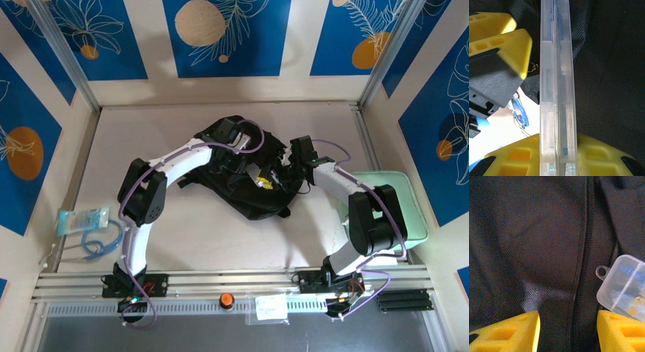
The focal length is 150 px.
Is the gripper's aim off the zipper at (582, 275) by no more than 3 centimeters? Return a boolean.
True

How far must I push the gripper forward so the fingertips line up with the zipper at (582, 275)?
2.7 centimeters.

